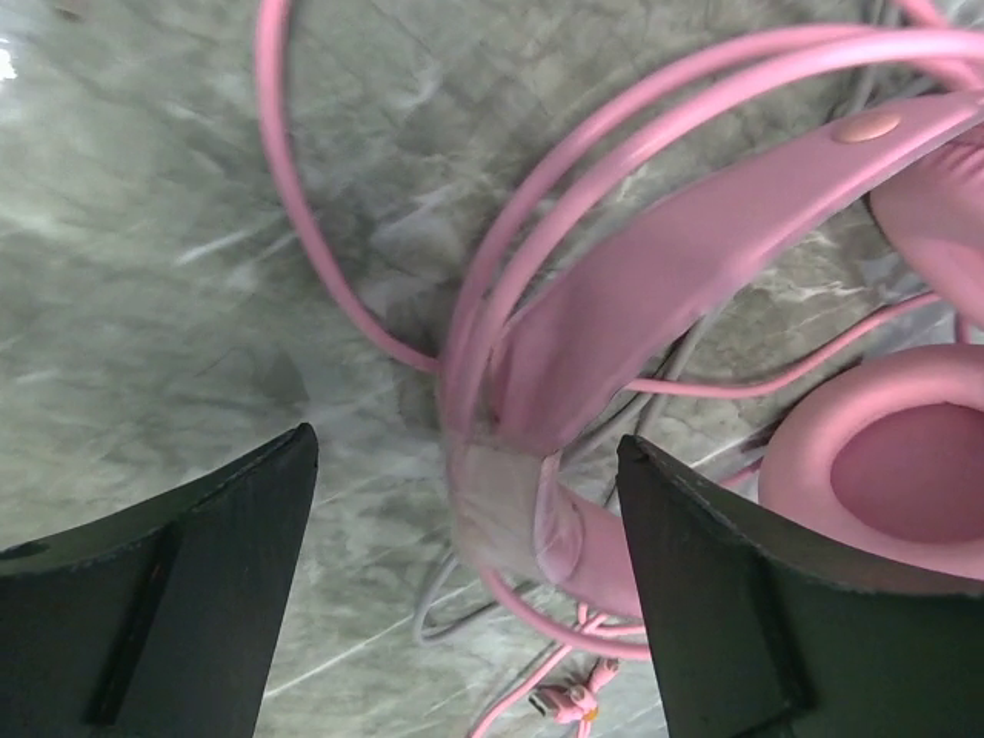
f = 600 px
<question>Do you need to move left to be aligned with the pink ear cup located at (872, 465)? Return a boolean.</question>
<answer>False</answer>
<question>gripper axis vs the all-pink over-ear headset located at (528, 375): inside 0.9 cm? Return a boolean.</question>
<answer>False</answer>
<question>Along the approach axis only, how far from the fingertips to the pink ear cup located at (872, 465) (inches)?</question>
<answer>1.2 in.</answer>
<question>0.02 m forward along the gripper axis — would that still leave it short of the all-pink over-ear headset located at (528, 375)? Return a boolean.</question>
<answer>False</answer>
